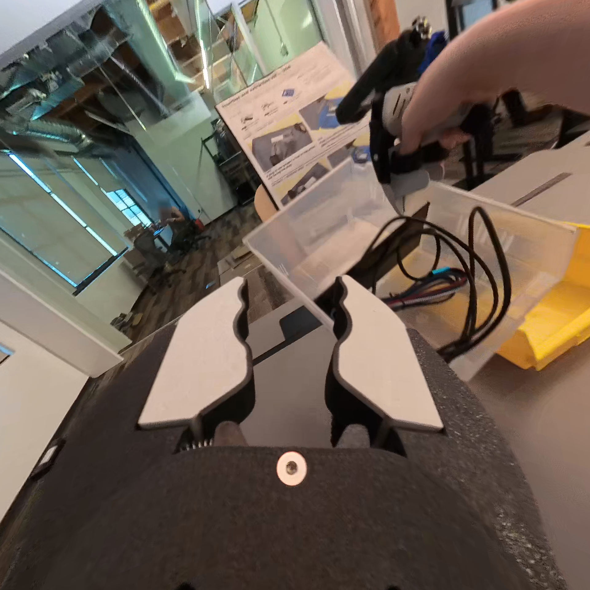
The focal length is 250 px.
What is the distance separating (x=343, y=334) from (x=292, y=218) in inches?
11.68

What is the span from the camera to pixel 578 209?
52.4 cm

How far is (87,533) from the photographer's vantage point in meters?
0.041

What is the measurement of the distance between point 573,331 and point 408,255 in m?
0.222

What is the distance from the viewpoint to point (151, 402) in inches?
2.56

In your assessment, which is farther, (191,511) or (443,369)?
(443,369)

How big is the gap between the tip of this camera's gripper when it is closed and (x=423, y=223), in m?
0.262

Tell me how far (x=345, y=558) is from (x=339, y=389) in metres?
0.035

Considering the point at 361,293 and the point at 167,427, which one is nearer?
the point at 167,427

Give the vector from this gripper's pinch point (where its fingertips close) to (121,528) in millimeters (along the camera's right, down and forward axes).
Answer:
(-28, 47, -103)

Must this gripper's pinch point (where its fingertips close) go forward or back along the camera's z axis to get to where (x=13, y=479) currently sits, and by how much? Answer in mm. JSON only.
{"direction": "forward", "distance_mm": 1729}

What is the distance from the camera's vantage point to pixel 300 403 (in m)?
0.487

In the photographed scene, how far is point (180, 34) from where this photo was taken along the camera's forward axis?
441.3cm

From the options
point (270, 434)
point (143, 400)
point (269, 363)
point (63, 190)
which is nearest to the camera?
point (143, 400)

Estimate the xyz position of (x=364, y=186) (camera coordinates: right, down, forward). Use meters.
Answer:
(0.113, -0.176, 0.399)

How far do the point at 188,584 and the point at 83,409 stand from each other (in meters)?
3.407

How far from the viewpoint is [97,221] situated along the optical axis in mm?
4944

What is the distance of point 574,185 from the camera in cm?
58.2

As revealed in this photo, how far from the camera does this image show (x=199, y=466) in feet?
0.161

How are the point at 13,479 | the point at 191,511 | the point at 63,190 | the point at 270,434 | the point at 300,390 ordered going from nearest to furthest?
the point at 191,511 → the point at 270,434 → the point at 300,390 → the point at 13,479 → the point at 63,190

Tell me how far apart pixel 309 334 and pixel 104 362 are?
10.626 ft

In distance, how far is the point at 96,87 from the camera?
4231 millimetres

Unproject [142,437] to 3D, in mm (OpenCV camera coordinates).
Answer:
(-36, 33, 58)

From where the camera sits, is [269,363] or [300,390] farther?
[269,363]

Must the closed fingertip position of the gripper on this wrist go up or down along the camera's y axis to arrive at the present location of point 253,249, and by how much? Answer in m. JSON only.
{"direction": "up", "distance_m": 0.055}

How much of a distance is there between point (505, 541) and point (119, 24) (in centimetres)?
461.9

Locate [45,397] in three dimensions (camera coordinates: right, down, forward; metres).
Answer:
(-2.378, 0.979, 2.364)
